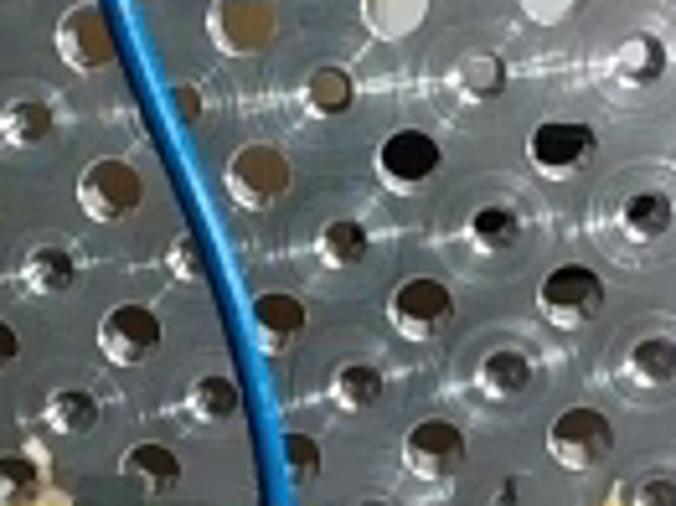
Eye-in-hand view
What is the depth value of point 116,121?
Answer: 20.5 cm
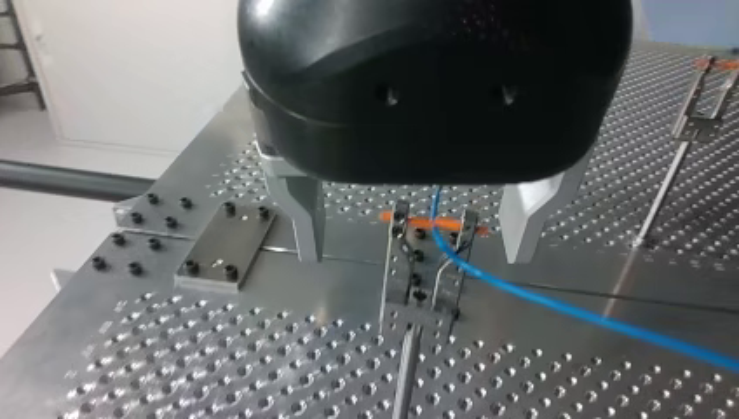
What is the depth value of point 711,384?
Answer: 35.4 cm
